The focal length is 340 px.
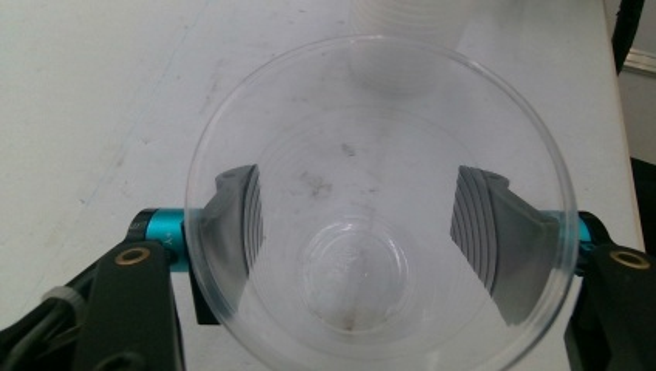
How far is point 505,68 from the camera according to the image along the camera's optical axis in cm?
23.3

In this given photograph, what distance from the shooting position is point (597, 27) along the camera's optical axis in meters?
0.254

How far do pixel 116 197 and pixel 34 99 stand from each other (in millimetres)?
102

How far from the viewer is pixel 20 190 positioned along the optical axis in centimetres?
19.2

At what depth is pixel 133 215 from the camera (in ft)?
0.608

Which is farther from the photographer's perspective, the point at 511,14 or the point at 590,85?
the point at 511,14

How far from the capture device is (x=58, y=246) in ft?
0.582

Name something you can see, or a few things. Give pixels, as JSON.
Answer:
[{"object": "single clear plastic cup", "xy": [379, 209]}]

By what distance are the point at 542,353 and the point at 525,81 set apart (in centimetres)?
17.1

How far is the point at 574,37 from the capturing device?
24.7 cm

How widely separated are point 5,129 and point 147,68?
0.093 meters

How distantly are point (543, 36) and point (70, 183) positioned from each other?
0.335 meters

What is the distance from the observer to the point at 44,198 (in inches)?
7.47

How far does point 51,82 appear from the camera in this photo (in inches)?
8.96

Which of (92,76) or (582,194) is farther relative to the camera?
(92,76)

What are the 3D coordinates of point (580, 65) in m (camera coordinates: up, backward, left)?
(0.085, -0.235, -0.179)

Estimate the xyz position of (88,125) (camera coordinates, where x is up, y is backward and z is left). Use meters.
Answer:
(0.038, -0.212, 0.152)
